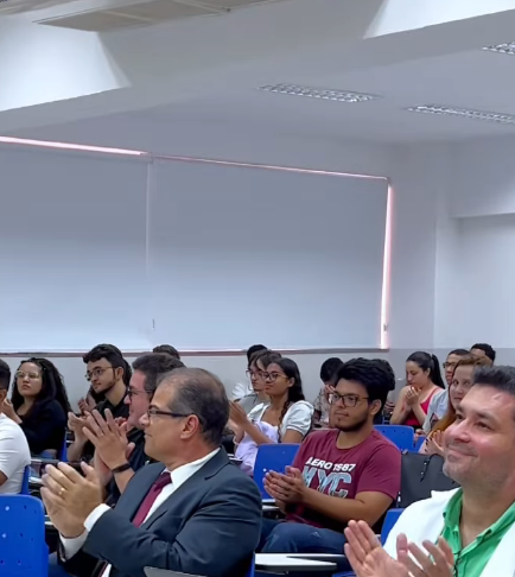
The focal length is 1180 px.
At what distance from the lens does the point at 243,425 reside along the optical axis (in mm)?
6202

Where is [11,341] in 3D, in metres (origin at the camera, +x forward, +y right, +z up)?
(9.43, -1.98, -0.42)

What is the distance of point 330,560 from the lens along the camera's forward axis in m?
3.67

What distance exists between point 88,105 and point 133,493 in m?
2.88

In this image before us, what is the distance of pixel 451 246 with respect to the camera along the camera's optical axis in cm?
1173

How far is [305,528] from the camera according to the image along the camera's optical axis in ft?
13.9

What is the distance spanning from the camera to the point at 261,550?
14.1ft

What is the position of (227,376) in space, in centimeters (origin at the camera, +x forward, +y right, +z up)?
(1058, -27, -79)

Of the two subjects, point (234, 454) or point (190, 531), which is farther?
point (234, 454)

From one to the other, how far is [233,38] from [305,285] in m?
6.75

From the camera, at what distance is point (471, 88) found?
8.90m

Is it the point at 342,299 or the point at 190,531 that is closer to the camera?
the point at 190,531

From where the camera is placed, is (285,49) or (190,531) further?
(285,49)

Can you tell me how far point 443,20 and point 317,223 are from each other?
7.50 m

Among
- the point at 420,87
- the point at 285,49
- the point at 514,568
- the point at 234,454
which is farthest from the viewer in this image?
the point at 420,87

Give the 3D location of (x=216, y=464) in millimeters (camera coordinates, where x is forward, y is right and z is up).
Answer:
(3043, -106, -457)

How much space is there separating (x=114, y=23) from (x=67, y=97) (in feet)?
2.44

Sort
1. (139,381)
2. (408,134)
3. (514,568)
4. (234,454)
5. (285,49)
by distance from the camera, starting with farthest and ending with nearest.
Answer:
(408,134) > (234,454) > (285,49) > (139,381) > (514,568)

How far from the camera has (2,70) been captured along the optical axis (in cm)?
586

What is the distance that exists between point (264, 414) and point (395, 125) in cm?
444

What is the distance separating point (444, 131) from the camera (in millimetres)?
10983

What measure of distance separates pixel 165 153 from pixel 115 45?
505 centimetres

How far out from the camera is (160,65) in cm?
506
